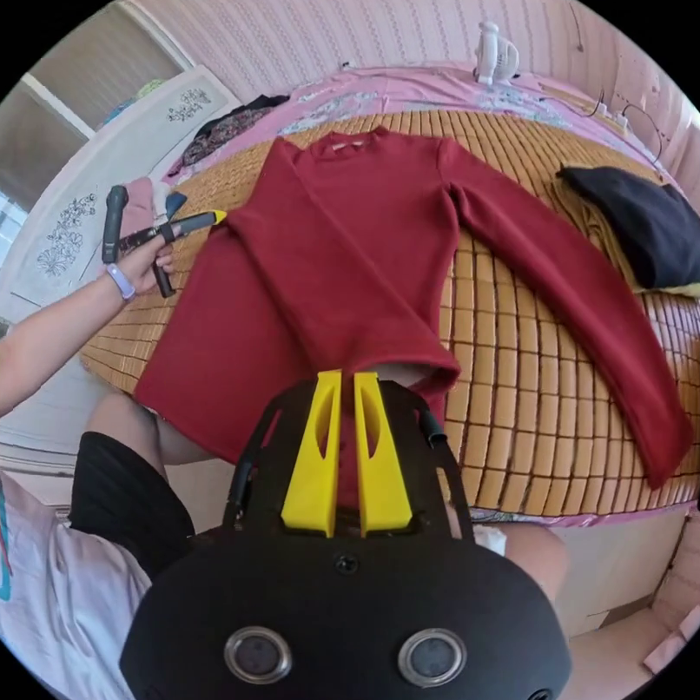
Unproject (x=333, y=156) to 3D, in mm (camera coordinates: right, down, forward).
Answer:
(-30, -376, 391)

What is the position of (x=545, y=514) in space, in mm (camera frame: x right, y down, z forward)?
(177, 142, 141)

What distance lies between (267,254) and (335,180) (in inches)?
7.29

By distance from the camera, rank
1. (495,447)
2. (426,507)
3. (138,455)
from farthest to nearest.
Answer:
(138,455)
(495,447)
(426,507)

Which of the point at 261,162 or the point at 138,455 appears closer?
the point at 138,455

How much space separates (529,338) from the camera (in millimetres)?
197

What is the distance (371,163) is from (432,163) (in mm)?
104

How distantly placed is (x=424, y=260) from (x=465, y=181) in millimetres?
164

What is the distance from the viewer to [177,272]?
0.415 meters

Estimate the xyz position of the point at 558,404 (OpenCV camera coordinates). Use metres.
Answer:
(0.193, 0.045, 0.171)

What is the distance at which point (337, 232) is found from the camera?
28.9 cm

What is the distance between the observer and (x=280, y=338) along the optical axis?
266 mm

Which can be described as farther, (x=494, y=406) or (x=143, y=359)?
(x=143, y=359)

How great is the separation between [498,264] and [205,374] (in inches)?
14.82

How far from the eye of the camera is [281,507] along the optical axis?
2.23 inches

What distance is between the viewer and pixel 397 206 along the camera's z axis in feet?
0.960

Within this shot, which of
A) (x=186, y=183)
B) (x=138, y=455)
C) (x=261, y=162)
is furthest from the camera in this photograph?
(x=186, y=183)

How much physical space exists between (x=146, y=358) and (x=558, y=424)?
60.7 centimetres

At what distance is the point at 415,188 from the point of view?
29.5 centimetres

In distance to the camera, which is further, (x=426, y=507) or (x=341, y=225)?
(x=341, y=225)

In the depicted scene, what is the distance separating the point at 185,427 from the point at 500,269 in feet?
1.398

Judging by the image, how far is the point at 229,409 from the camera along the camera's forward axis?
256 millimetres

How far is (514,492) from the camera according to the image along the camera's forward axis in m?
0.158
